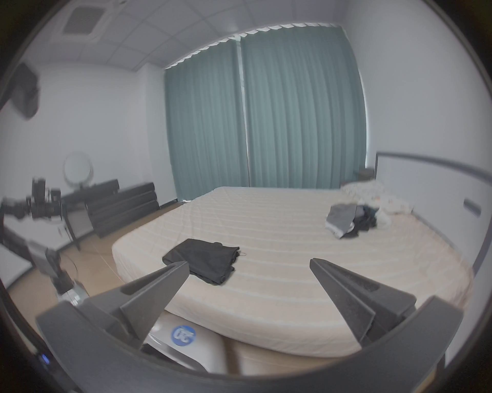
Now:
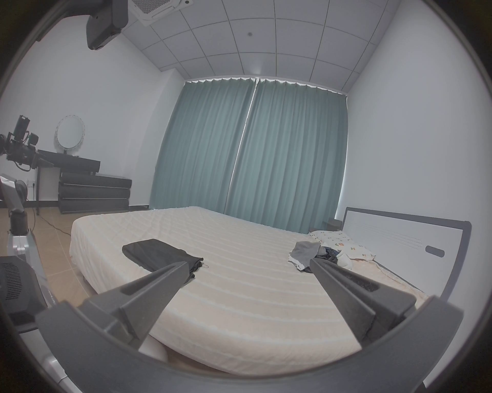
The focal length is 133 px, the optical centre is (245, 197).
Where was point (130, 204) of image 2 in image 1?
[160, 204]
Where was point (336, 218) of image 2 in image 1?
[367, 165]
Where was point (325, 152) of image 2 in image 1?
[339, 93]
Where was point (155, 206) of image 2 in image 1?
[184, 198]
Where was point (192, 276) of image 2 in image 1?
[232, 269]
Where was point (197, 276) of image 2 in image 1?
[237, 267]
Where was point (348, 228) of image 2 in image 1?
[382, 175]
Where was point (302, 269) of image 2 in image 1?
[341, 236]
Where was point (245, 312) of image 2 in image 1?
[289, 298]
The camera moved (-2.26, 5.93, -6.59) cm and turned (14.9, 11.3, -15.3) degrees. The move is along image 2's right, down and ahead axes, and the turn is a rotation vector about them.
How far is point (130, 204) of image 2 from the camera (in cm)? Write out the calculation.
In image 1: (160, 204)
Lens distortion: too large to triangulate
Depth ≈ 193.9 cm
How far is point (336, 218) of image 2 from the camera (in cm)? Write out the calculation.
In image 1: (367, 165)
Lens distortion: too large to triangulate
Depth ≈ 174.7 cm
